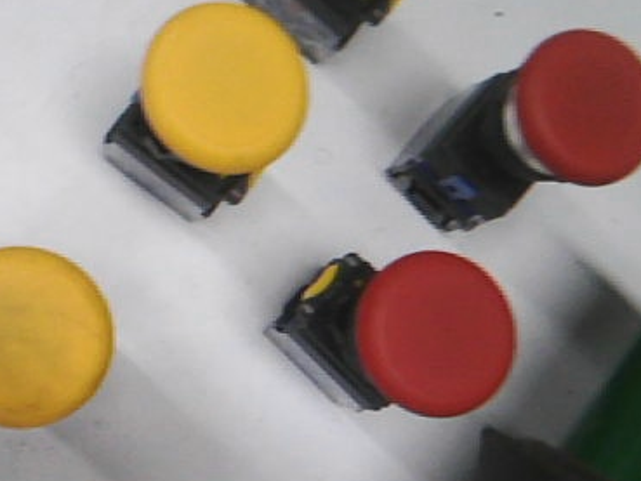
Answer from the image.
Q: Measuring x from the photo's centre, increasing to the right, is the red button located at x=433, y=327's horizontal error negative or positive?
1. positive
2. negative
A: 1.
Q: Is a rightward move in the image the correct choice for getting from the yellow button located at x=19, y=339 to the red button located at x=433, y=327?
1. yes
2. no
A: 1.
